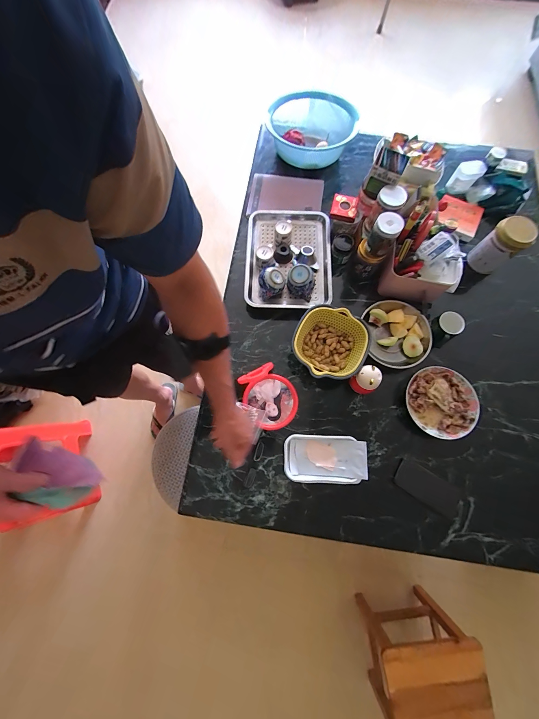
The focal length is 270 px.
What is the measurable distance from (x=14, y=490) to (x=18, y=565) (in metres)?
1.642

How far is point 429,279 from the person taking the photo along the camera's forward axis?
2.381 ft

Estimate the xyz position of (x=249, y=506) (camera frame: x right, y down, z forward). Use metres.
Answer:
(-0.050, 0.376, 0.682)

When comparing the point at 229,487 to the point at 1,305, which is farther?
the point at 229,487

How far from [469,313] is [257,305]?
645 millimetres

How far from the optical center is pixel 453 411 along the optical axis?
0.721 m

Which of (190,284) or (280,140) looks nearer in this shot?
(190,284)

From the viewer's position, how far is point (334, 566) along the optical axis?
1245mm

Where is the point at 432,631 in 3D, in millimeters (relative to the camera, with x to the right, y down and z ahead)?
(562, 939, 923)

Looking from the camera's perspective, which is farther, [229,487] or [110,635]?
[110,635]

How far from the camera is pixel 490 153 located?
0.856 meters

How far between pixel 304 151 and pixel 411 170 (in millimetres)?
351

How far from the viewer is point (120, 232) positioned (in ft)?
0.720

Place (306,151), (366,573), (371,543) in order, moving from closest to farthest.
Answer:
(371,543) < (306,151) < (366,573)

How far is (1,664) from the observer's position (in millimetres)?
1204

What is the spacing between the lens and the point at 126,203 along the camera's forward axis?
195 mm

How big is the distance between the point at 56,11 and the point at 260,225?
33.38 inches

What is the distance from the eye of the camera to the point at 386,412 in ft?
2.468

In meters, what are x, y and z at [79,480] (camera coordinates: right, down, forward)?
(-0.306, 0.194, 0.430)

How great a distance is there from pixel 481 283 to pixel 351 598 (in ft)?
4.374

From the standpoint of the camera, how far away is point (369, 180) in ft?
2.477

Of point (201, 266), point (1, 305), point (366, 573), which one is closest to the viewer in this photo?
point (1, 305)

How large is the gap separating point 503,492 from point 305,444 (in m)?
0.524
